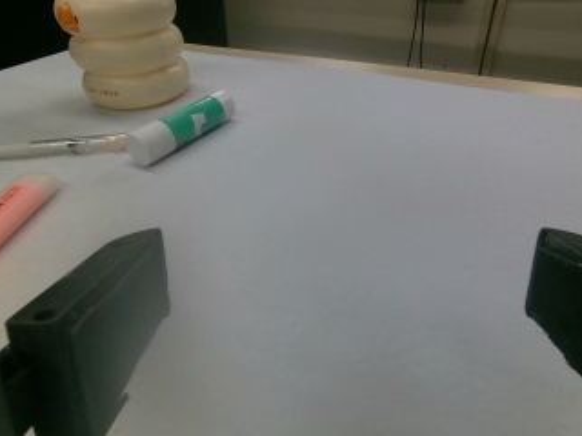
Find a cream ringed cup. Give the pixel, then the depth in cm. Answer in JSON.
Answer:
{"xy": [122, 51], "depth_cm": 34.6}

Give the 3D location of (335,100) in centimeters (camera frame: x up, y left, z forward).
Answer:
(11.0, -4.2, 36.7)

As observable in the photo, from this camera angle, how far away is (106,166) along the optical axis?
29.7cm

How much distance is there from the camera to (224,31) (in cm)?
140.5

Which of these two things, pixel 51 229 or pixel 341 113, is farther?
pixel 341 113

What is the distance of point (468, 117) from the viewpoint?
0.32 metres

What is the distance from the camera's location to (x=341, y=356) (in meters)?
0.16

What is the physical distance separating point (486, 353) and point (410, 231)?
0.08m

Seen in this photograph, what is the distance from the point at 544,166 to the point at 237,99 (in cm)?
26.9

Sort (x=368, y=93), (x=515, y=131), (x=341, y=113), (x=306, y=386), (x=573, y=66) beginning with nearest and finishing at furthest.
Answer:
(x=306, y=386) < (x=515, y=131) < (x=341, y=113) < (x=368, y=93) < (x=573, y=66)

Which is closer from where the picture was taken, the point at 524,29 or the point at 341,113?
the point at 341,113

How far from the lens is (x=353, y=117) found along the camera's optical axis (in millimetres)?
336

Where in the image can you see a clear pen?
(46, 146)

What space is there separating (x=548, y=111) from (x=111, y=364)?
1.220ft

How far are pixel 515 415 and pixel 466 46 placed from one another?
145.5 centimetres

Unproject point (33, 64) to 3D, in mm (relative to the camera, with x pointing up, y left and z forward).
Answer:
(202, 337, 533)

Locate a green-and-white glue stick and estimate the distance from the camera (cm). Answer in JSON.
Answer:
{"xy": [180, 128], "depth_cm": 30.1}

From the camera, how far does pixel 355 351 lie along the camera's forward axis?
0.519 feet

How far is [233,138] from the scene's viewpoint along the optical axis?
0.32 meters

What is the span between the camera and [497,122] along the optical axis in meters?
0.31
